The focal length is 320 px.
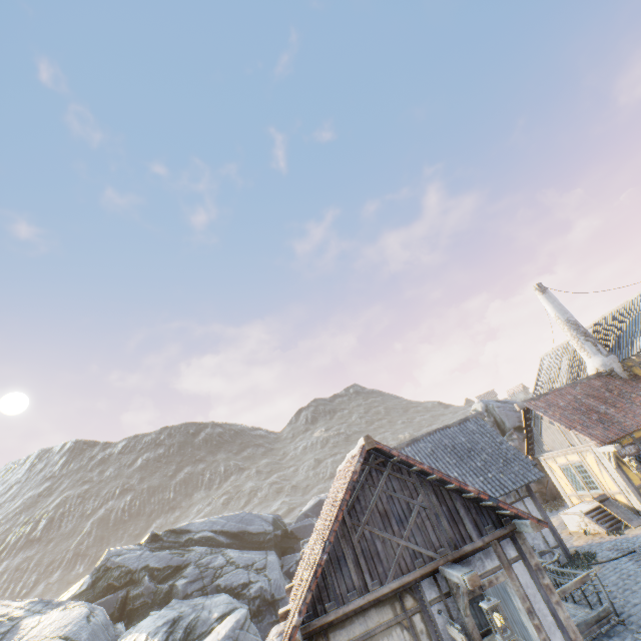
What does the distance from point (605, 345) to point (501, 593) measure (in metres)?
17.7

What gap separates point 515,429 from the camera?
23.0 meters

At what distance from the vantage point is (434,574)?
7.33 m

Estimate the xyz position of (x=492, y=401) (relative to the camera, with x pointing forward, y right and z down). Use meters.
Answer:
(26.86, 14.39, 6.76)

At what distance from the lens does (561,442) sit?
53.3 ft

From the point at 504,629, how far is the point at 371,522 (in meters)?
2.90

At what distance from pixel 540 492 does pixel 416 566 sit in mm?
18489

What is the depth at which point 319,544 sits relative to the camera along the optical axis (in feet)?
25.4

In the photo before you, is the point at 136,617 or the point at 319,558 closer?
the point at 319,558

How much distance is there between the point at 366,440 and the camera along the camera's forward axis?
788cm

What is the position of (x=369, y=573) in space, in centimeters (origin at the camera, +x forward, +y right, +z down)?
(712, 108, 562)

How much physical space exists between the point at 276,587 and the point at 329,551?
50.5 feet

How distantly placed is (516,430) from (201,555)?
912 inches

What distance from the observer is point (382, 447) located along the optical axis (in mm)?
7832

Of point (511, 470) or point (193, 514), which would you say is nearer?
point (511, 470)

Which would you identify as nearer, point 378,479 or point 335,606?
point 335,606

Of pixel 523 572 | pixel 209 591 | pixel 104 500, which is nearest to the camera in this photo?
pixel 523 572

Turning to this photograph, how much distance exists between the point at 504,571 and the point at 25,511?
112618 mm

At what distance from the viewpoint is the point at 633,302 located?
1931 centimetres

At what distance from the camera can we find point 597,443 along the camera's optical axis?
46.5 ft

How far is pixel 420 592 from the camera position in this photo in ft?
23.5

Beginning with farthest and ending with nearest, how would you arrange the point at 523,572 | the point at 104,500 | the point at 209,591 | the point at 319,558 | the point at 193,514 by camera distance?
1. the point at 104,500
2. the point at 193,514
3. the point at 209,591
4. the point at 523,572
5. the point at 319,558

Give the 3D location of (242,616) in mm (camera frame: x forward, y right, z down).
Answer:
(13656, -3307, 12611)
